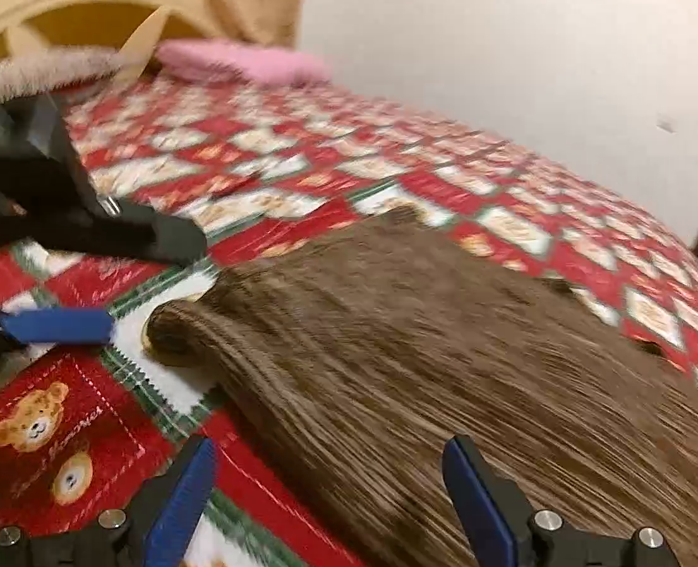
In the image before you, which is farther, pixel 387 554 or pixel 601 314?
pixel 601 314

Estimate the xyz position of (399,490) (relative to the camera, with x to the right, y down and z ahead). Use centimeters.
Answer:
(2.0, 7.7, 13.0)

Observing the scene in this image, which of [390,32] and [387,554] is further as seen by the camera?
[390,32]

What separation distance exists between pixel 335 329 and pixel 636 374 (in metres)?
0.21

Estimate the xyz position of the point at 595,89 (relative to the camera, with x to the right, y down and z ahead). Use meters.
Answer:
(1.271, -1.055, 1.534)

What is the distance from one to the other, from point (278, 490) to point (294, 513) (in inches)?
0.44

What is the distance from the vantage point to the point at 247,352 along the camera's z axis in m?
0.17

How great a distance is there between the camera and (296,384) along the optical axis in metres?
0.16

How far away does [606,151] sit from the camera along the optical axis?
1.65 m

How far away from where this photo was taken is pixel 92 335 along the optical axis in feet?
0.54

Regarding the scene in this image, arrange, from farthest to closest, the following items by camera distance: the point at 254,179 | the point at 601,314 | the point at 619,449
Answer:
the point at 254,179, the point at 601,314, the point at 619,449

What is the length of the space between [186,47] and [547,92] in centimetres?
169.8

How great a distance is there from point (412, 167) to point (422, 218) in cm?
18.4

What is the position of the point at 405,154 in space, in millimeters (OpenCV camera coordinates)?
(91, -210, 601)

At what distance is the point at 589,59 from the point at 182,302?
2.21 m

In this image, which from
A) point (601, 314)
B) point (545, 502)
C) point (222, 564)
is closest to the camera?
point (222, 564)

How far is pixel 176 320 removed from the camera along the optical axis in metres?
0.17

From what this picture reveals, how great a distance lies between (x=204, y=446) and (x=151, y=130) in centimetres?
61.2

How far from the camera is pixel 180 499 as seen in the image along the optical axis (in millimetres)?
77

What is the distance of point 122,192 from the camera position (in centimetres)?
33.7

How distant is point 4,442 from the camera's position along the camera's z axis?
0.357 ft

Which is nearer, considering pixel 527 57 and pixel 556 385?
pixel 556 385

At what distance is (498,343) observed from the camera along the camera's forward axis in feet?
0.69
